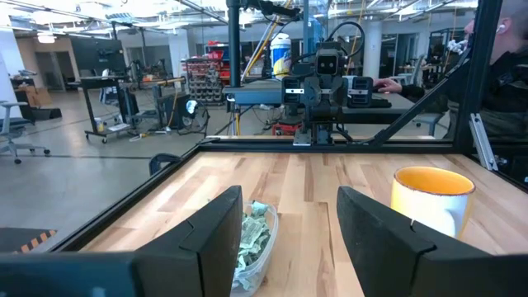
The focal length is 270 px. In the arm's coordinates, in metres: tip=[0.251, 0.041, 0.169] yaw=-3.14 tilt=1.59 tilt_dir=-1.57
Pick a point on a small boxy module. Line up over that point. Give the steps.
Small boxy module: pixel (327, 61)
Spot straight below the gripper: below the image
Error right in the image ≈ 0.105 m
Error up in the image ≈ 0.430 m
Image right, in the arm's axes = (cos(yaw), sin(yaw)) = (cos(-3.14), sin(-3.14)) = (-1.000, -0.002)
Image up, in the arm's axes = (-sin(yaw), cos(yaw)) = (0.002, -1.000)
Move = error right × image right + error up × image up = 0.105 × (-1.000, -0.002) + 0.430 × (0.002, -1.000) = (-0.104, -0.430) m
Target = tip + move = (0.251, 0.041) + (-0.104, -0.430) = (0.147, -0.389) m
Distance to move = √((-0.104)² + (-0.430)²) = 0.442 m
Lined up already (within 0.02 m)? 0.442 ≥ 0.02, so no
